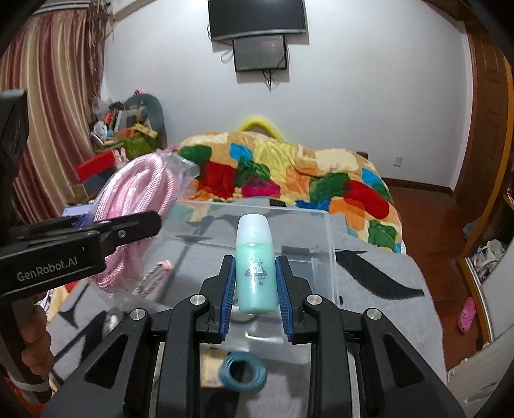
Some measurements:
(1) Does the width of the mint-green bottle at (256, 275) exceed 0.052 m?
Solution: nope
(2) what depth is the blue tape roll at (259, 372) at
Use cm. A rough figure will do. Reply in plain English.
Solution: From the viewpoint of this photo, the blue tape roll at (259, 372) is 13 cm away.
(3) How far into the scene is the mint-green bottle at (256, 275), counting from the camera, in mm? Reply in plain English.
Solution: In this image, the depth of the mint-green bottle at (256, 275) is roughly 110 mm.
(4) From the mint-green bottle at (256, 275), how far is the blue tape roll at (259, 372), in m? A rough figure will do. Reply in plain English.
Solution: From the mint-green bottle at (256, 275) to the blue tape roll at (259, 372) it is 0.10 m.
